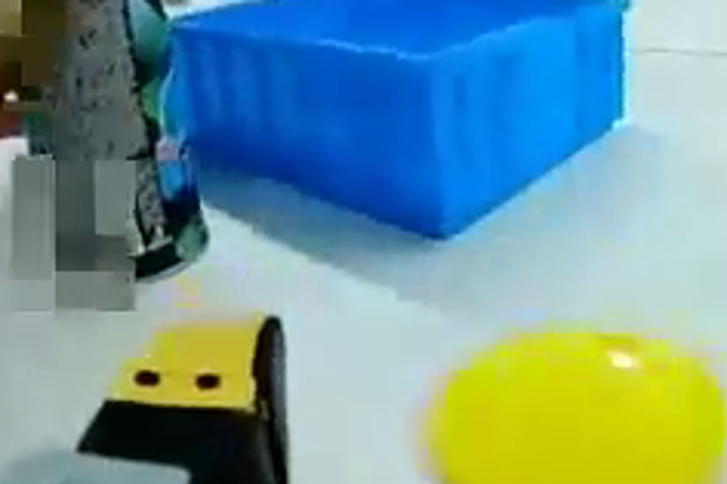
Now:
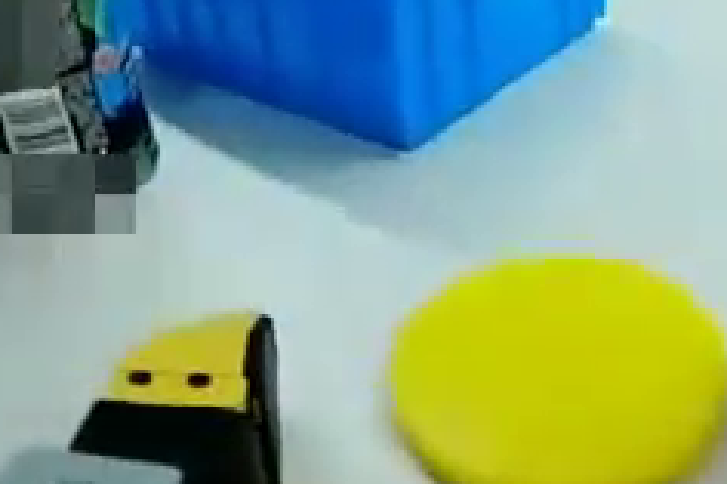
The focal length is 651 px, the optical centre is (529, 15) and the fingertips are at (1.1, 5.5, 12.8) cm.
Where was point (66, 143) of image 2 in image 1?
[126, 220]
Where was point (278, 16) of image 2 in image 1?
[320, 116]
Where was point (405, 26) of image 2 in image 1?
[437, 126]
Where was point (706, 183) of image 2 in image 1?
[718, 266]
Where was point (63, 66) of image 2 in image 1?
[130, 152]
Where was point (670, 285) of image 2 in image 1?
[685, 352]
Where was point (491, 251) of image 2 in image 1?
[521, 325]
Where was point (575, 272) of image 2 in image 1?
[598, 341]
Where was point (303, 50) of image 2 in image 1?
[343, 147]
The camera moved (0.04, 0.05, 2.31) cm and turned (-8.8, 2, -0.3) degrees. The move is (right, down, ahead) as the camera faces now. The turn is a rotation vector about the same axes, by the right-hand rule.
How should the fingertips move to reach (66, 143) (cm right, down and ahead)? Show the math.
Match in image 1: (126, 220)
Lens distortion: too large to triangulate
Depth by eye ≈ 16.6 cm
Right of the camera ≈ -14.8 cm
Down from the camera ≈ 4.1 cm
From the fingertips = (right, down, depth) − fingertips = (-14.8, 4.1, 16.6) − (1.1, 5.5, 12.8) = (-15.9, -1.4, 3.8) cm
Between the fingers? no
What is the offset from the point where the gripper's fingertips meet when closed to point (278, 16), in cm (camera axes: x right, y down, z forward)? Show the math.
Match in image 1: (320, 116)
Lens distortion: too large to triangulate
Depth by eye ≈ 23.1 cm
Right of the camera ≈ -9.4 cm
Down from the camera ≈ 0.1 cm
From the fingertips = (right, down, depth) − fingertips = (-9.4, 0.1, 23.1) − (1.1, 5.5, 12.8) = (-10.5, -5.4, 10.3) cm
Between the fingers? no
